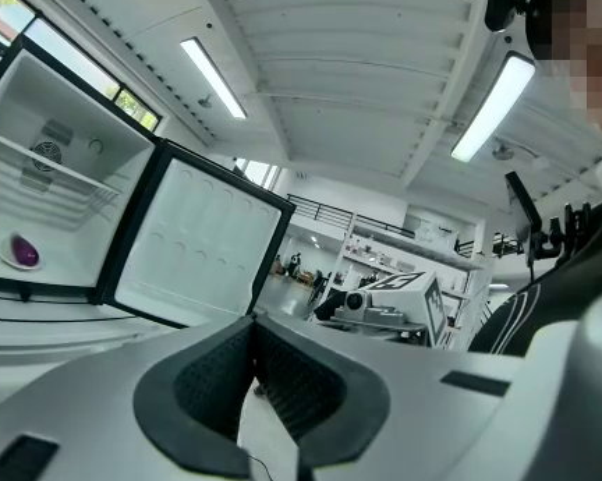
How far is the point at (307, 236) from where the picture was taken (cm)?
372.8 centimeters.

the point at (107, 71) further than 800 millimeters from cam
Yep.

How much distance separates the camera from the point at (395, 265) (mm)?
2757 millimeters.

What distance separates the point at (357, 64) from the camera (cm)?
159.2 centimeters.

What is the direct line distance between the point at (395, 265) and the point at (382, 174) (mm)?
1467 millimeters.

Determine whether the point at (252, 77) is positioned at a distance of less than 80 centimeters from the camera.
Nope.

